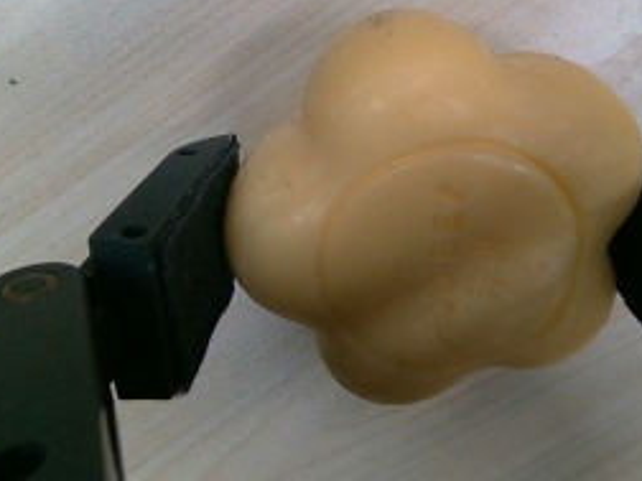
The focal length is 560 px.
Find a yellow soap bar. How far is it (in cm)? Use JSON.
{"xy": [431, 204], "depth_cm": 7.5}
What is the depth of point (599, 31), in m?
0.112
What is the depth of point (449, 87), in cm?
7.3
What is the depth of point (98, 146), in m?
0.113
